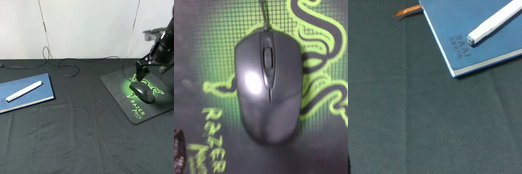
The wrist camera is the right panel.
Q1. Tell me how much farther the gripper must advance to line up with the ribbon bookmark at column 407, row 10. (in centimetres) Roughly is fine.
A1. 36 centimetres.

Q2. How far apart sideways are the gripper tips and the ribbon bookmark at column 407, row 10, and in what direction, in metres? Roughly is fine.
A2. Left: 0.08 metres.

